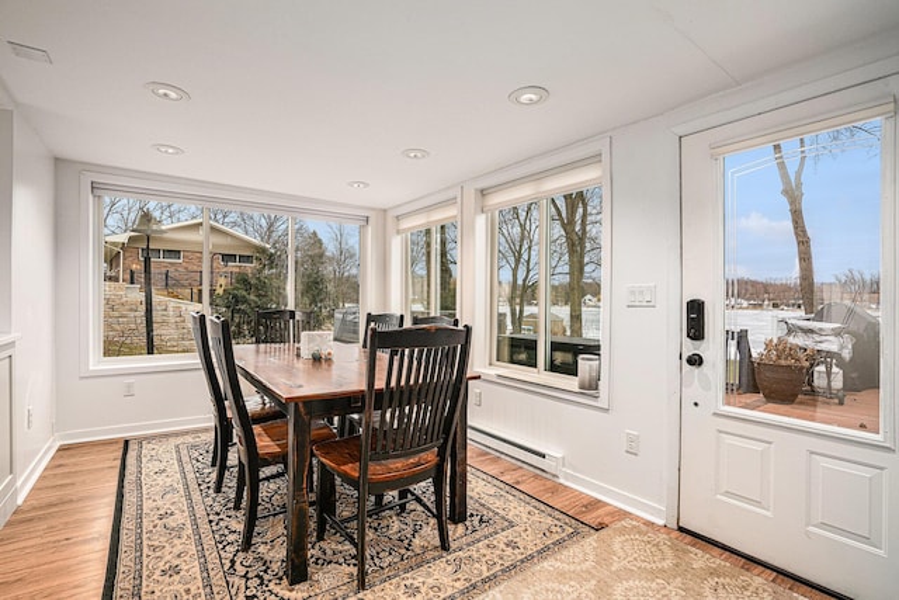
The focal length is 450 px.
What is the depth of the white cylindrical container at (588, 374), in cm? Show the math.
Edges: (588, 354), (588, 391)
Physical size ≈ 24.2 cm
Size in the image = 391 - 354 = 37 px
Distance = focal length × physical size / size in the image = 450 × 24.2 / 37 = 294.3 cm
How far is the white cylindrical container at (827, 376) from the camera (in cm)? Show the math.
Edges: (827, 361), (827, 395)
Physical size ≈ 14.6 cm
Size in the image = 395 - 361 = 34 px
Distance = focal length × physical size / size in the image = 450 × 14.6 / 34 = 193.2 cm
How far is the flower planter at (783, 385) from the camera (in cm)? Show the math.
Edges: (755, 377), (806, 377)
Physical size ≈ 23.5 cm
Size in the image = 806 - 755 = 51 px
Distance = focal length × physical size / size in the image = 450 × 23.5 / 51 = 207.4 cm
